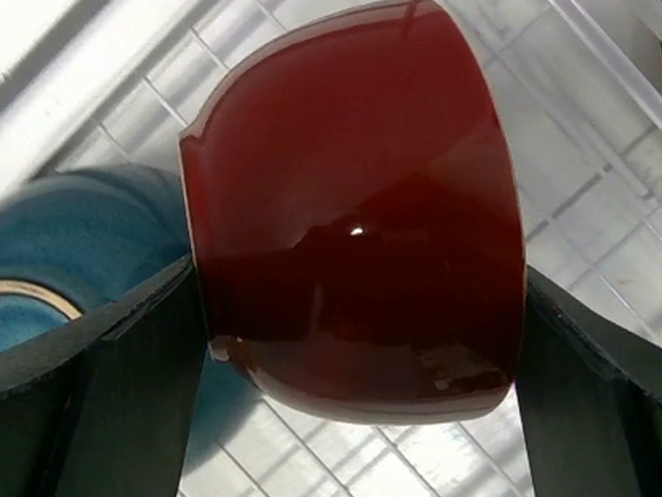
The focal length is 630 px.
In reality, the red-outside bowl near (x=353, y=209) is 67 mm wide.
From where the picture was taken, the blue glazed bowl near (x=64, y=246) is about 187 mm away.
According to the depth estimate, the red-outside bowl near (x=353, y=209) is 120 mm from the camera.
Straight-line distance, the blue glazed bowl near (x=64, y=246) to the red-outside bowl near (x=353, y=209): 113 mm.
